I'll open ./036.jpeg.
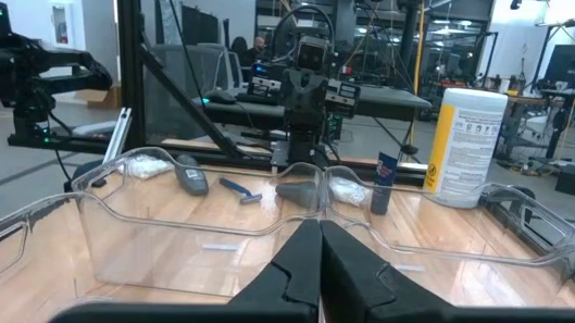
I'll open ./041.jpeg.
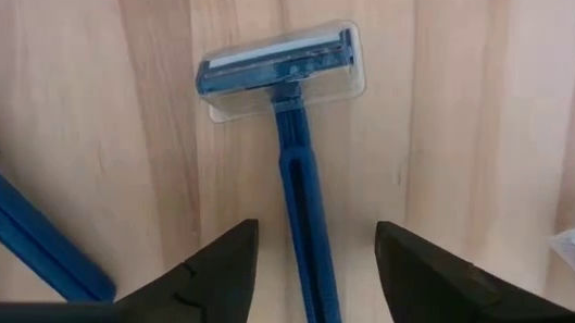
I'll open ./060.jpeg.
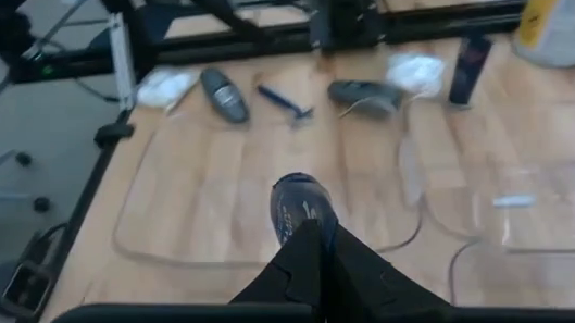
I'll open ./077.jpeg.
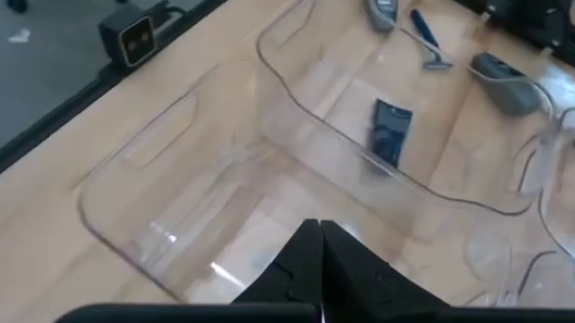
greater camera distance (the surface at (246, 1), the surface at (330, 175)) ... the surface at (246, 1)
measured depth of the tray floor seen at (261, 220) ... 0.33 m
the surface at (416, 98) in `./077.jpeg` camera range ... 0.45 m
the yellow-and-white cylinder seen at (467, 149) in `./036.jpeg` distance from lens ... 0.63 m
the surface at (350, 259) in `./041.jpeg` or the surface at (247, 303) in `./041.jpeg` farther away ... the surface at (350, 259) in `./041.jpeg`
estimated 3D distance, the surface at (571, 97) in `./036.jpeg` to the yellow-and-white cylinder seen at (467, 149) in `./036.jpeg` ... 4.33 m
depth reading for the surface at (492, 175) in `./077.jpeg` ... 0.41 m
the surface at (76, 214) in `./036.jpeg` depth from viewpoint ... 0.51 m
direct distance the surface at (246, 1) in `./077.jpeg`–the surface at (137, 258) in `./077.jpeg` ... 0.36 m
